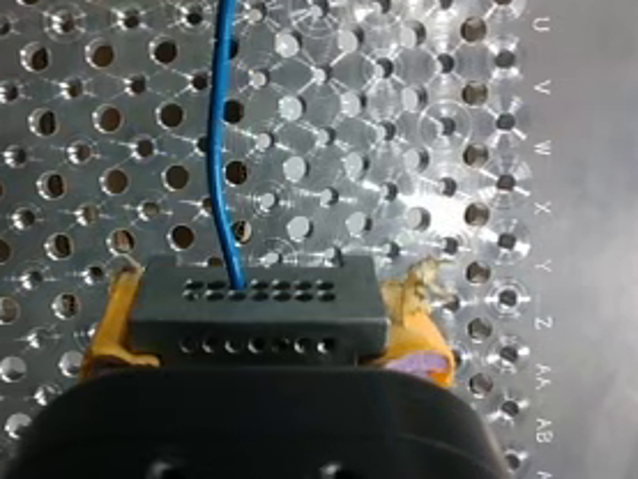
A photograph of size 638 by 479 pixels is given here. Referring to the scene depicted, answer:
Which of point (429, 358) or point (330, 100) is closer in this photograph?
point (429, 358)

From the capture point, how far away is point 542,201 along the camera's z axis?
0.245 meters

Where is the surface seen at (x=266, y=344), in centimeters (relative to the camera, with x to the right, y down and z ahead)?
(-0.8, 1.7, 11.0)

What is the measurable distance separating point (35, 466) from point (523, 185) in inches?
8.00

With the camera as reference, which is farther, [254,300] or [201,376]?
[254,300]

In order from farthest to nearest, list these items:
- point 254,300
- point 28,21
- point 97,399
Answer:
1. point 28,21
2. point 254,300
3. point 97,399

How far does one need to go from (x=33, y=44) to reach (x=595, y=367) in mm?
220

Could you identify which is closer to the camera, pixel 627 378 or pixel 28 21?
pixel 28 21

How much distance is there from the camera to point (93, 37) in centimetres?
21.5

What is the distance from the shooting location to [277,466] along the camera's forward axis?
7.2cm

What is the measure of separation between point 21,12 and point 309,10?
0.090 meters

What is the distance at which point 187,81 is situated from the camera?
22.1 cm

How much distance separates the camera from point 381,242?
23.8 cm

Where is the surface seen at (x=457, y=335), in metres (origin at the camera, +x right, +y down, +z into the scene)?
(0.048, 0.034, 0.246)

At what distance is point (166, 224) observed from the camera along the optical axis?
0.740 ft

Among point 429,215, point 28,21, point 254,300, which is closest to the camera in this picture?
point 254,300

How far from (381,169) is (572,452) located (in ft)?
0.412

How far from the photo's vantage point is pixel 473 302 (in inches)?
9.67

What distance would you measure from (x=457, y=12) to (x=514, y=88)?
32 mm

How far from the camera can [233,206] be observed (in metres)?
0.228

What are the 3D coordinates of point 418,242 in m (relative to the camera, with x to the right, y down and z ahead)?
(0.034, 0.001, 0.240)

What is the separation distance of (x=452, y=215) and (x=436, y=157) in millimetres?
20

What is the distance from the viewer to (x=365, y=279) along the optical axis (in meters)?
0.121
